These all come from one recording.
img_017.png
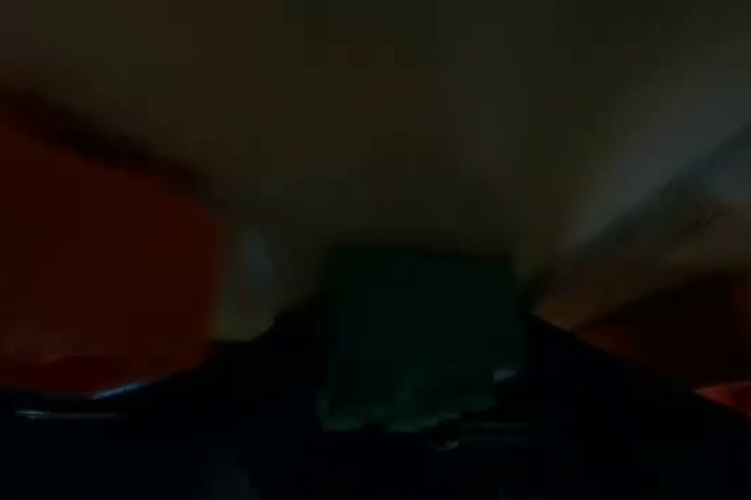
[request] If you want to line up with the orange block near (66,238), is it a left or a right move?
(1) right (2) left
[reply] 2
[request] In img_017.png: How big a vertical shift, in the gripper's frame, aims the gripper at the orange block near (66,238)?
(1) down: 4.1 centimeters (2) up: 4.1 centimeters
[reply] 2
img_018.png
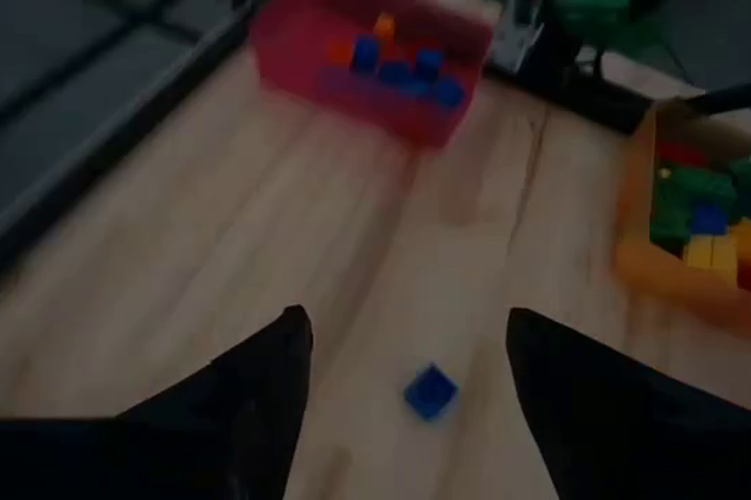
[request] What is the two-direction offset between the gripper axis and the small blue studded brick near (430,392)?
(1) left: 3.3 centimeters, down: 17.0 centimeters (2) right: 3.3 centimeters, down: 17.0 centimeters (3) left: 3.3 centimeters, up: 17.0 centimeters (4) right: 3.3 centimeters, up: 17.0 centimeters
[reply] 2
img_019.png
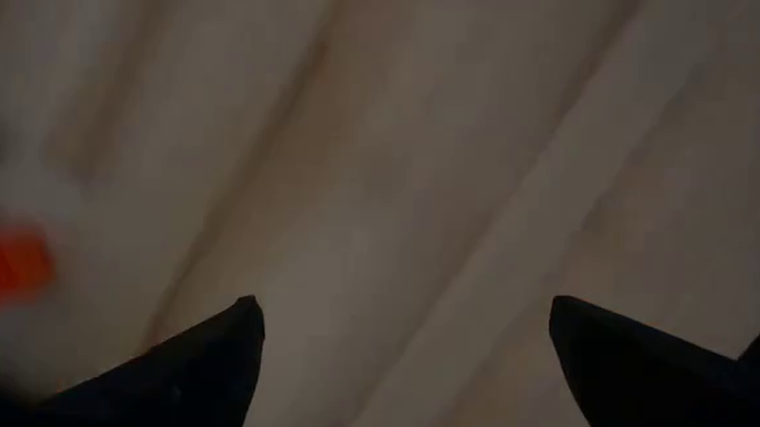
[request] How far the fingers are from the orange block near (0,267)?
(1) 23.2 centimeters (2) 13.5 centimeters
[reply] 1
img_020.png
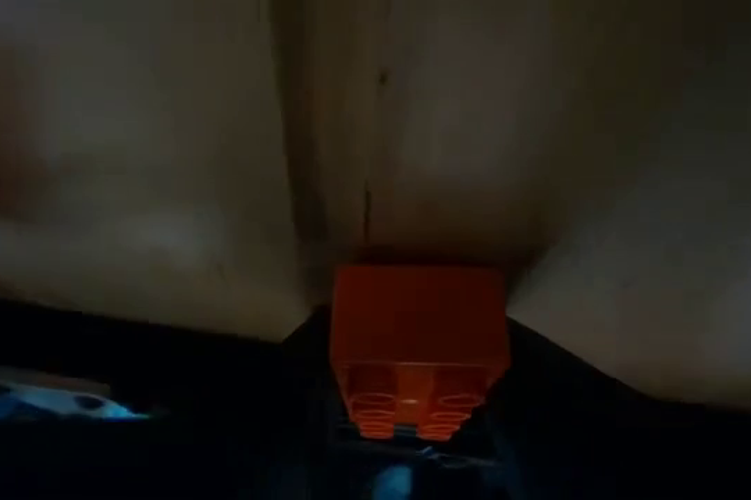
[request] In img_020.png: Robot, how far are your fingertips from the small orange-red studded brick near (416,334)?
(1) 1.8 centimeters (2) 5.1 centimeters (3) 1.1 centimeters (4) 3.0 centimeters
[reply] 4
